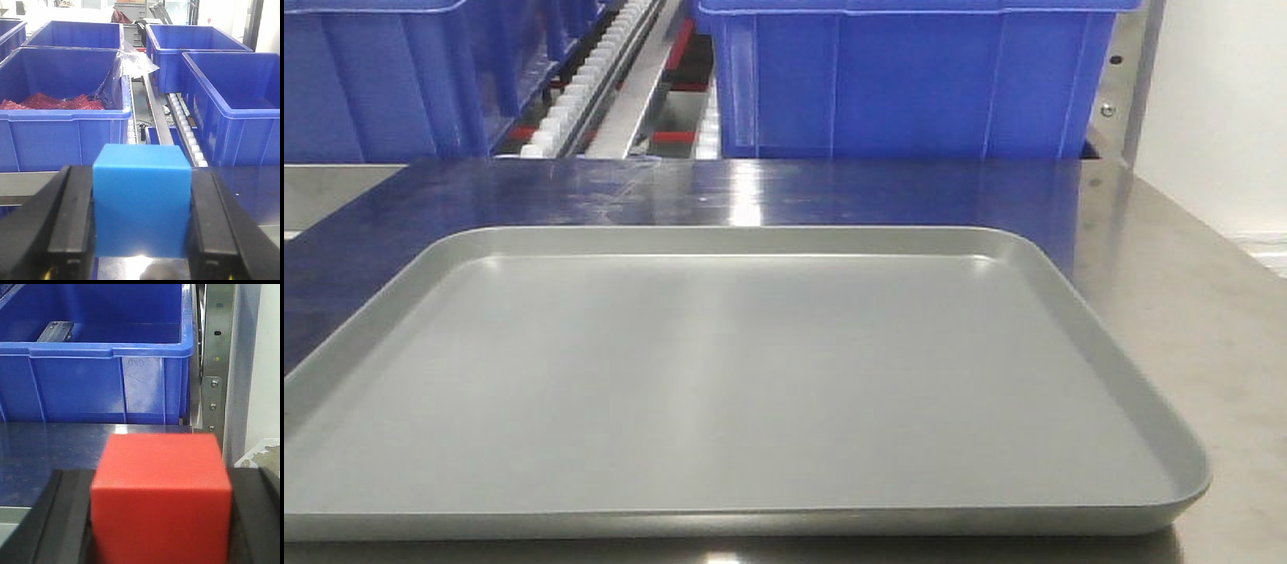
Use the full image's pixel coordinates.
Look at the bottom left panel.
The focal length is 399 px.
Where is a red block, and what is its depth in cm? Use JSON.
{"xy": [161, 502], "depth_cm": 8.7}
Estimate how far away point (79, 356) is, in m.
0.574
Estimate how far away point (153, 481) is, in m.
0.087
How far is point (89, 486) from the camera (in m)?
0.099
